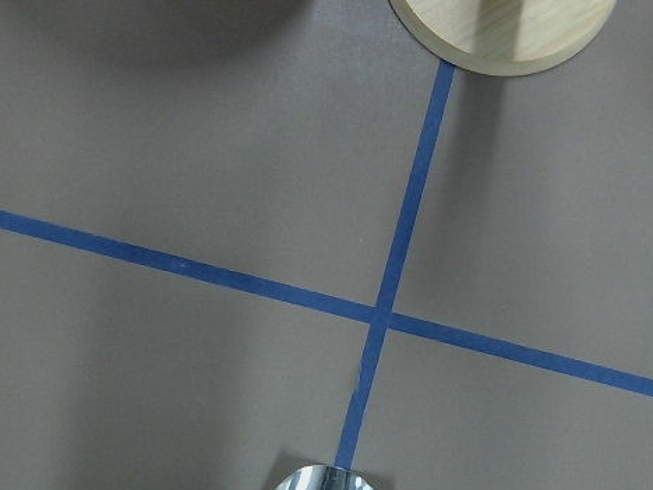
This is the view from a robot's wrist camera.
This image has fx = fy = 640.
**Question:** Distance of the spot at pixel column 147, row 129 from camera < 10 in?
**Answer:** nope

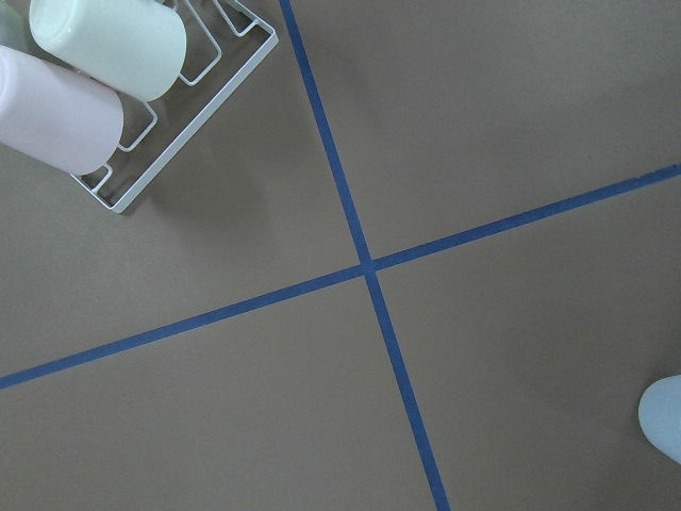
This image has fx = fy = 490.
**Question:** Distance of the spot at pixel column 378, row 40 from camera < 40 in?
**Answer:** yep

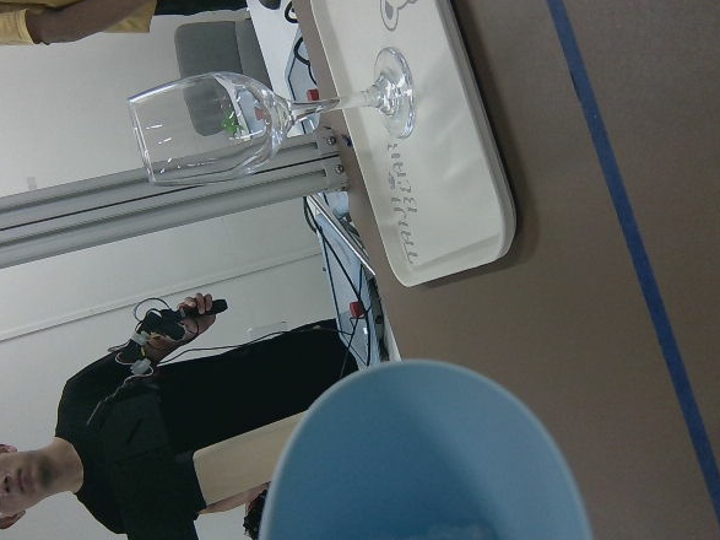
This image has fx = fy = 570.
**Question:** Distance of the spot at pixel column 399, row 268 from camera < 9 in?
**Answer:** nope

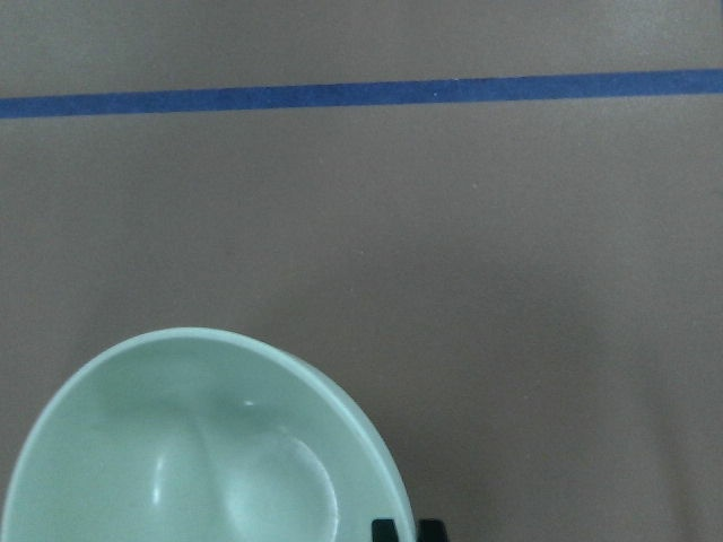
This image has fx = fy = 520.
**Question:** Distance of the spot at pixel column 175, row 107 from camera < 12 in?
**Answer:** yep

